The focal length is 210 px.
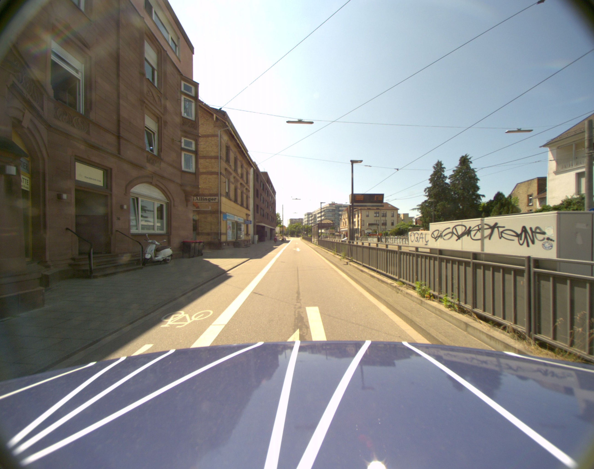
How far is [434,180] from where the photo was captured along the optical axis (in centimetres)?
4117

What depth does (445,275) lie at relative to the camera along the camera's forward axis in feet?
11.4

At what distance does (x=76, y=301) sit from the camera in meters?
4.96

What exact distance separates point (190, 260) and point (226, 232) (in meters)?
9.25

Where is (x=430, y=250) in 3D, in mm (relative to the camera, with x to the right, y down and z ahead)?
(2496, 253, 3948)

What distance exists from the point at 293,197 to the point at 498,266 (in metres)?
39.0

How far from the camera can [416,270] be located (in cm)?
425

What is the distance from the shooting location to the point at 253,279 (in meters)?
8.01

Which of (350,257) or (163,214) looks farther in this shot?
(163,214)

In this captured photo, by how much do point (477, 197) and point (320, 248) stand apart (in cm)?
3591

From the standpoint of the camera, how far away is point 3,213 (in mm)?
3722

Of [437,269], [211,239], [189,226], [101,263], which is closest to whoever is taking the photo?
[437,269]

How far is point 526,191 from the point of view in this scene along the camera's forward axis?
41903 mm

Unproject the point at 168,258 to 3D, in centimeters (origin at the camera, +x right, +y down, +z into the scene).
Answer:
(-633, 108, 1016)

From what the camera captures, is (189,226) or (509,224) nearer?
(189,226)

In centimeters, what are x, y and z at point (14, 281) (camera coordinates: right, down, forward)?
(-520, 82, 383)

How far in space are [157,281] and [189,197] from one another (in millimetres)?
8024

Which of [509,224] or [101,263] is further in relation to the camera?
[509,224]

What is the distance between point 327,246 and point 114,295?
44.1 ft

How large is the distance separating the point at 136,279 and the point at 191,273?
1.84 metres

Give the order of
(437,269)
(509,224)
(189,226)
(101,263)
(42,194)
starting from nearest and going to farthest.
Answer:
(437,269) < (42,194) < (101,263) < (189,226) < (509,224)

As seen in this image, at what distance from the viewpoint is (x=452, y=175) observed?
4192 centimetres

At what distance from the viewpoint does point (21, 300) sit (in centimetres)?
384
